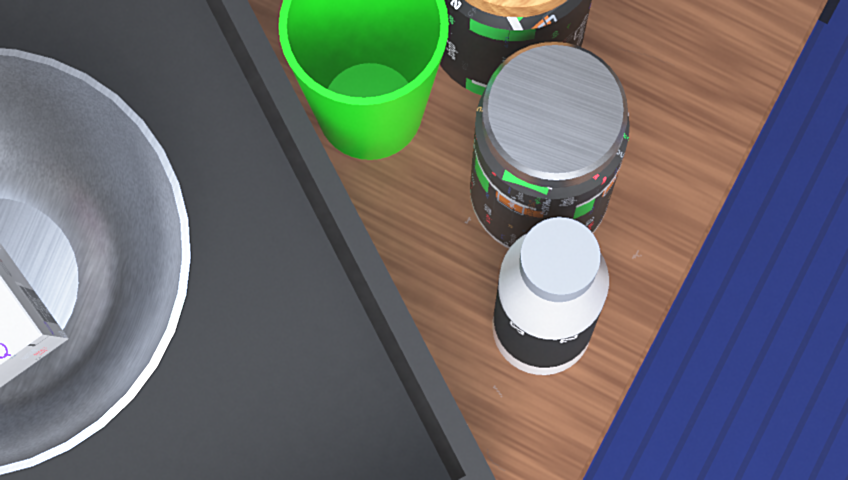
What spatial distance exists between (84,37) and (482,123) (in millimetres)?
215

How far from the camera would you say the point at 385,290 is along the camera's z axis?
80.5 cm

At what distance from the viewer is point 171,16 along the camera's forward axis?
912 millimetres

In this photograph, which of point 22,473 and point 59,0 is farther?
point 59,0

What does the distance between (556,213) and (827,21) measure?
0.91m

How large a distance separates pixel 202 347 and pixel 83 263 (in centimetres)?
6.4

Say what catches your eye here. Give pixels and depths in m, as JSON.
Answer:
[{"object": "cup", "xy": [365, 67], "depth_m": 0.905}, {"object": "bottle", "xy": [549, 296], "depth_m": 0.764}]

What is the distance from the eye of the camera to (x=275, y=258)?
2.896ft

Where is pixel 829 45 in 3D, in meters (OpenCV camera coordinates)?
(0.335, -0.161, 1.669)

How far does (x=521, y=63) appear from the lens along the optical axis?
0.79 m

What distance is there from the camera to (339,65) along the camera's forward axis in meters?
0.90

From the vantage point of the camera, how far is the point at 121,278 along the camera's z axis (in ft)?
2.85

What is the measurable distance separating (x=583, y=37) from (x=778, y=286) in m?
0.76

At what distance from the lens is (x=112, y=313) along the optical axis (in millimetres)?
866

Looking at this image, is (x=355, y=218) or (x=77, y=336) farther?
(x=77, y=336)

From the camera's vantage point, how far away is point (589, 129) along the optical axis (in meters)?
0.78

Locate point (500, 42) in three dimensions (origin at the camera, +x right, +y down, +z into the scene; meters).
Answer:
(0.031, -0.081, 0.832)

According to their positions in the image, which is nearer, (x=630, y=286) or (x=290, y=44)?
(x=290, y=44)
